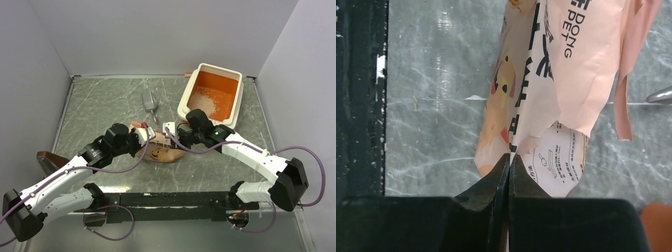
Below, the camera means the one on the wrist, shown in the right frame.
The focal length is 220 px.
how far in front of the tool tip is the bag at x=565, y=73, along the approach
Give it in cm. Approximately 6.1cm.
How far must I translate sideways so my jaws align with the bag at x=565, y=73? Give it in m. 0.040m to the right.
